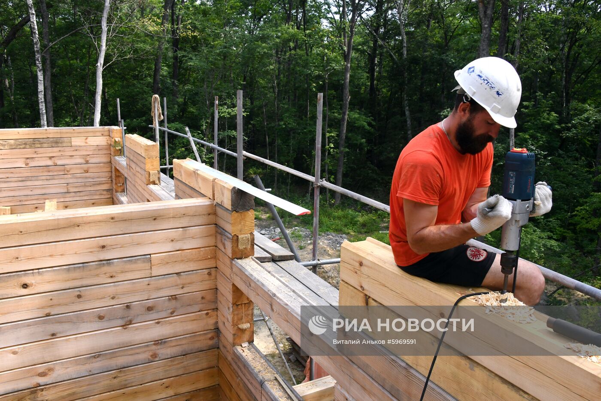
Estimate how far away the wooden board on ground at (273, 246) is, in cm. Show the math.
Edge pixels: (254, 235), (294, 259)
Physical size ≈ 37.9 cm
Size in pixels = √((294 - 254)² + (259 - 235)²) = 47 px
Focal length ≈ 450 px
Depth = focal length · physical size / size in pixels = 450 · 37.9 / 47 = 362.9 cm
